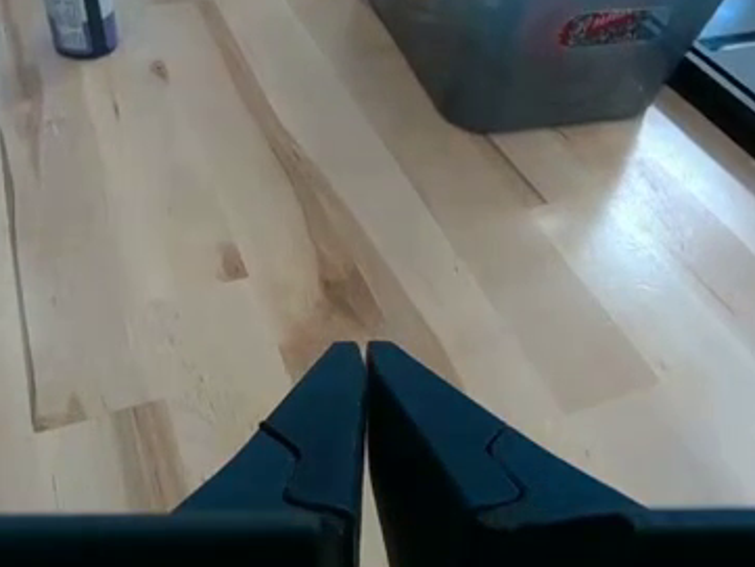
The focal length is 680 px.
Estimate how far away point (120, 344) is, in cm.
25.0
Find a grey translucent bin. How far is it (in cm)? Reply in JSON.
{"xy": [509, 80], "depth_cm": 32.3}
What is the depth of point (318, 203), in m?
0.306
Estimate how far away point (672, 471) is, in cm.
23.0
